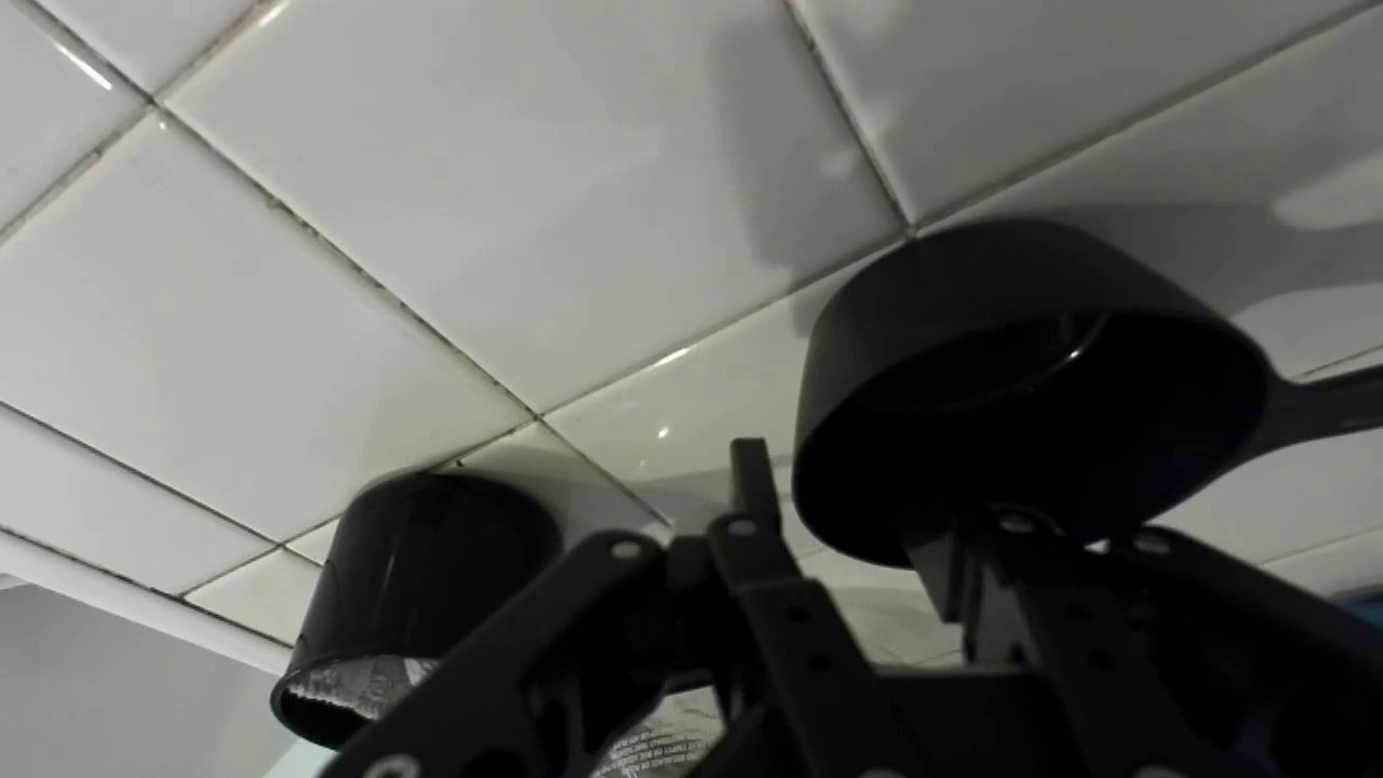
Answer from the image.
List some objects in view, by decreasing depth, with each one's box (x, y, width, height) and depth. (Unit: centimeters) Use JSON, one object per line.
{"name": "black cup", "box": [271, 472, 291, 277], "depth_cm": 21.9}
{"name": "black saucepan", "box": [793, 222, 590, 344], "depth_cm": 20.8}

